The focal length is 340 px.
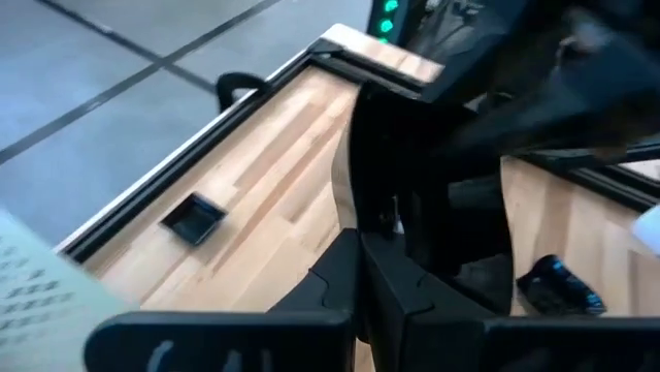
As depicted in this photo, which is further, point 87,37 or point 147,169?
point 87,37

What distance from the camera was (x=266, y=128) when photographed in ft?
1.86

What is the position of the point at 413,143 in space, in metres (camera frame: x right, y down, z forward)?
(0.034, -0.019, 0.140)

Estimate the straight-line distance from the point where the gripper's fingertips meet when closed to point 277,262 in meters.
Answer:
0.34

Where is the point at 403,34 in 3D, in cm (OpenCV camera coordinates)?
(41.3, -88.6, 191.8)

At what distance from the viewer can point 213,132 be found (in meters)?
0.53

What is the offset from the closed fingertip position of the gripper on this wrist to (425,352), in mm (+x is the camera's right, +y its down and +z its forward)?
(5, 8, -55)

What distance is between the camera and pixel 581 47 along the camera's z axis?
129mm

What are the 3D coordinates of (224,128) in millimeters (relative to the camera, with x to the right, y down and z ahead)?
(-174, -97, 540)

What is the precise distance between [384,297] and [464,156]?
8.7cm

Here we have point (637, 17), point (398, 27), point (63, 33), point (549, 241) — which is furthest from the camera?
point (63, 33)

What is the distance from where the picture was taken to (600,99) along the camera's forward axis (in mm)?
109

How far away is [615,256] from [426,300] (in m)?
0.60

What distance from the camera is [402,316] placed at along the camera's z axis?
6.3 centimetres

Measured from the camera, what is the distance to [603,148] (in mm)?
130

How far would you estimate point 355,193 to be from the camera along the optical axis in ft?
0.38

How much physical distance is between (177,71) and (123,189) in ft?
2.85

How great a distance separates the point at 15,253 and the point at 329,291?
0.30 metres

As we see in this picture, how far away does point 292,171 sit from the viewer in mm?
520

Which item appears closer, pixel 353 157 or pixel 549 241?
pixel 353 157

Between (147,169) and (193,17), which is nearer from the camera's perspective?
(147,169)

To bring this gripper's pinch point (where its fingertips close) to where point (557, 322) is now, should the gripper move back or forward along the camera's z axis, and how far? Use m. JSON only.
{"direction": "back", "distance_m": 0.074}

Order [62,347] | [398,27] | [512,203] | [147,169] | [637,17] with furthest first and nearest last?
1. [398,27]
2. [147,169]
3. [512,203]
4. [62,347]
5. [637,17]

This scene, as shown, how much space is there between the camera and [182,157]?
19.31 inches

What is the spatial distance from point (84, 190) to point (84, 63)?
96.5 centimetres

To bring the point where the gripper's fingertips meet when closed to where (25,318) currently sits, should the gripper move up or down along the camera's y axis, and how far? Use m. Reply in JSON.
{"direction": "down", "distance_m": 0.069}

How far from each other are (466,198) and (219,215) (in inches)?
14.40
